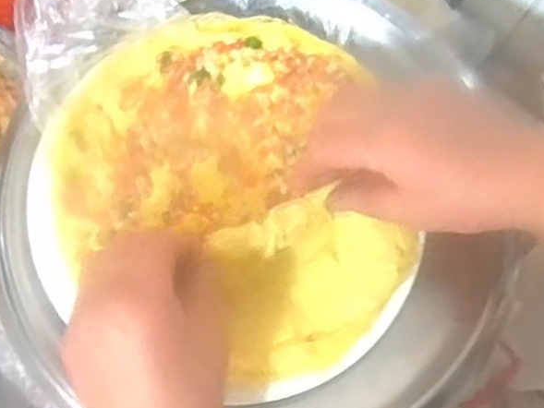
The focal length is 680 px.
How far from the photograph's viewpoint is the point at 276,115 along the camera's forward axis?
1.409ft

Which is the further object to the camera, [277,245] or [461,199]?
[277,245]

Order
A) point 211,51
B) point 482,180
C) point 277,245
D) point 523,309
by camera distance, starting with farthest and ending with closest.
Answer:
point 523,309, point 211,51, point 277,245, point 482,180

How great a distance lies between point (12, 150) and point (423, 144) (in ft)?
0.80

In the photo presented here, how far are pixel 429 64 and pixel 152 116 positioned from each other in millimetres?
179

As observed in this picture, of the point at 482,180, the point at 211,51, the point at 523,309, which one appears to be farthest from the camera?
the point at 523,309

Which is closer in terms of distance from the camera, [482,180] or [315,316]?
[482,180]

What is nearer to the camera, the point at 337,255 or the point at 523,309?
the point at 337,255

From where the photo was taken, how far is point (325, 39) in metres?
0.45

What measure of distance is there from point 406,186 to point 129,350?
15.6 cm

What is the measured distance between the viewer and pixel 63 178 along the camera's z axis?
396 mm

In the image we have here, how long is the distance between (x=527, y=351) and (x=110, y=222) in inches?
32.65

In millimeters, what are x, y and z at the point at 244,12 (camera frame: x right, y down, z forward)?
(-18, -127, 451)

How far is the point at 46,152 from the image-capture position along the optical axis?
0.40 meters

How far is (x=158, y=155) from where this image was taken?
41.6cm

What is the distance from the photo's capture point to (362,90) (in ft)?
1.12

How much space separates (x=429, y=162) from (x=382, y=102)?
0.123ft

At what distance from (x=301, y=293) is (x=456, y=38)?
259 mm

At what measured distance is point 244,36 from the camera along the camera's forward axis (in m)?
0.43

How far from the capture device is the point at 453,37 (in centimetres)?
53.9

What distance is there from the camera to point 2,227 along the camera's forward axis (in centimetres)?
39.9

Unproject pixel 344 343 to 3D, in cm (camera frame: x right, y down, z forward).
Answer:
(4.1, 8.0, 39.5)

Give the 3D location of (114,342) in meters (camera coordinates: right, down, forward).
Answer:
(-0.070, 0.061, 0.300)
